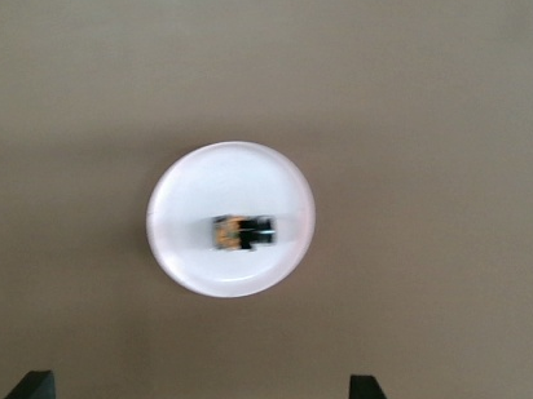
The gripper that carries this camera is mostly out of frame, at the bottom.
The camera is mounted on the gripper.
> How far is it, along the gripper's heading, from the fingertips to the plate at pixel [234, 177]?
about 41.7 centimeters
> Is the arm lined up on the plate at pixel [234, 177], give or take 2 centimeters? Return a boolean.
false
